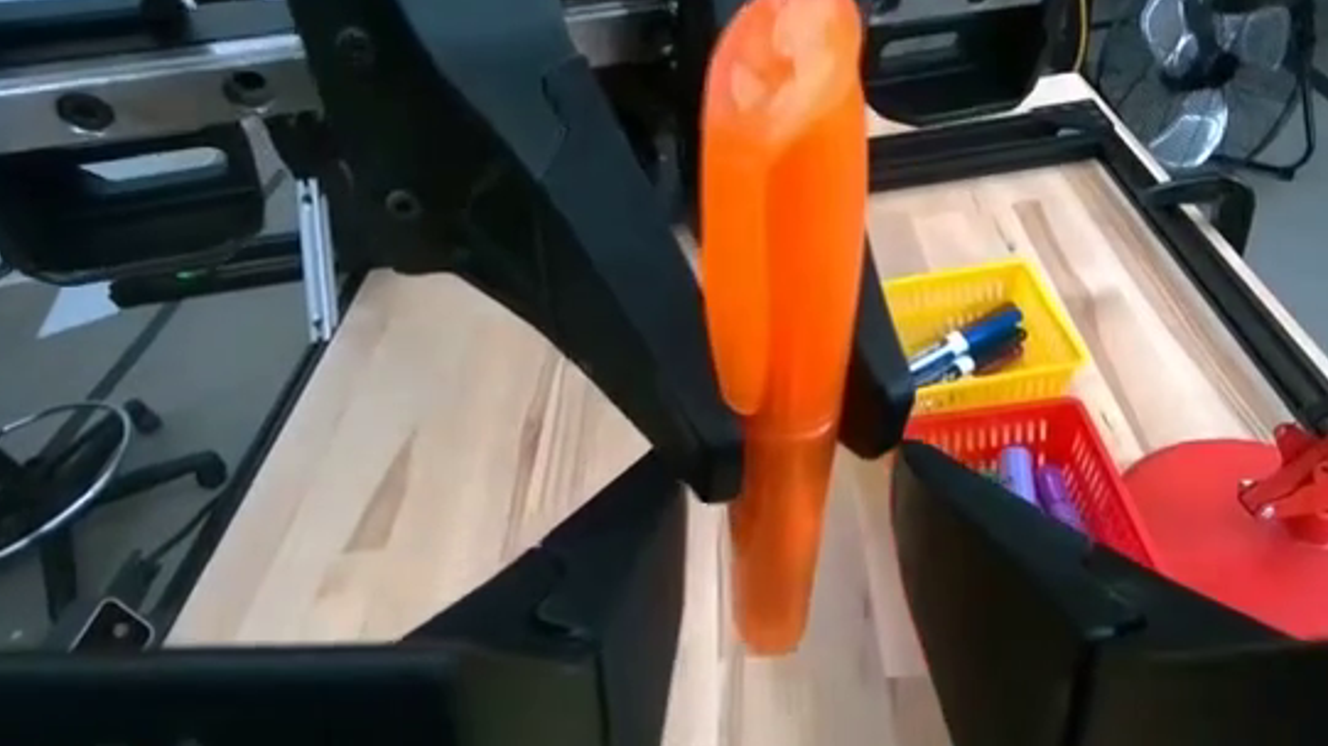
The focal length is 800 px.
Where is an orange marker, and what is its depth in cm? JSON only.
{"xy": [786, 177], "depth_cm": 6.0}
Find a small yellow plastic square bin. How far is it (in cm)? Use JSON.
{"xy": [938, 300], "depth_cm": 56.4}
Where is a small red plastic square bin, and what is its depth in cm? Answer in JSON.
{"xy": [1046, 425], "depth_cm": 46.1}
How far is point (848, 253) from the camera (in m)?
0.068
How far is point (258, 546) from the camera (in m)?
0.551
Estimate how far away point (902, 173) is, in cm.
76.1
